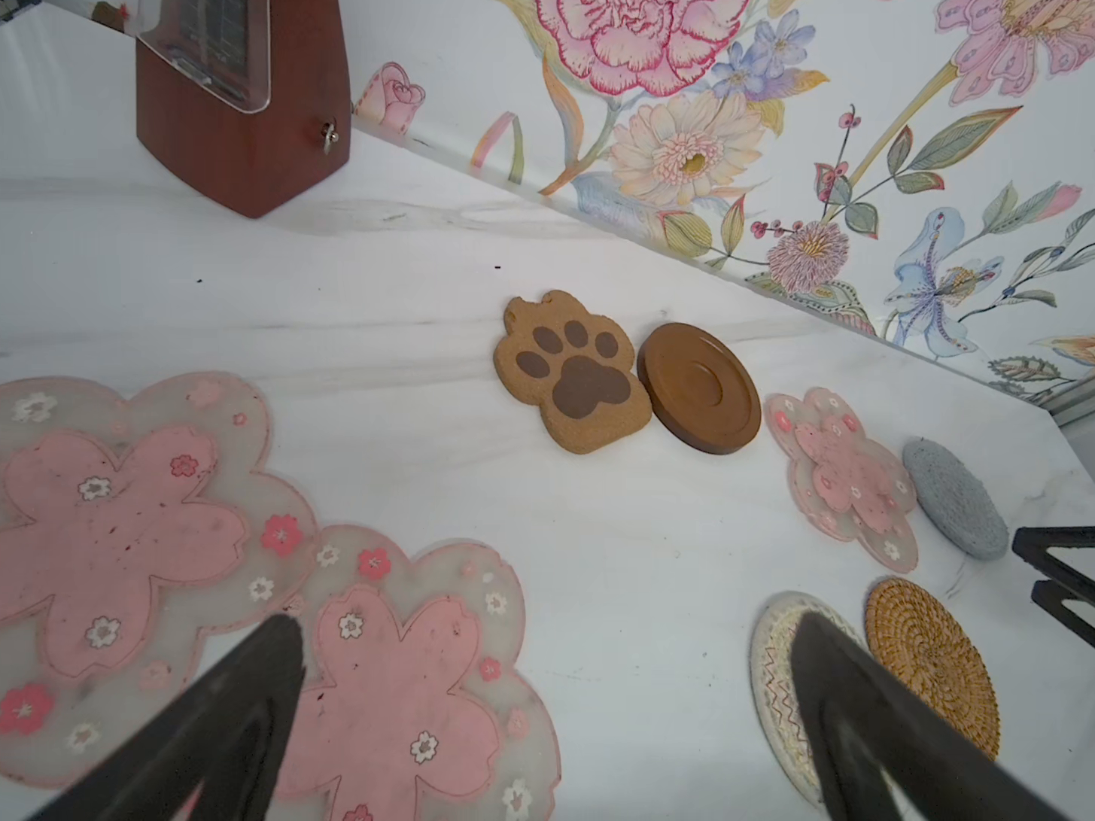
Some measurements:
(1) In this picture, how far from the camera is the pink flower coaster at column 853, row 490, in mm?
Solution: 416 mm, roughly.
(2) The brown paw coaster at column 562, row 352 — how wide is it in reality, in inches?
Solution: Close to 4.9 in.
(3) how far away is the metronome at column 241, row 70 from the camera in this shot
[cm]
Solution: Somewhere near 28.1 cm.
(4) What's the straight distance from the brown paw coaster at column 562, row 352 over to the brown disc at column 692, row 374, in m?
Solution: I'd say 0.115 m.
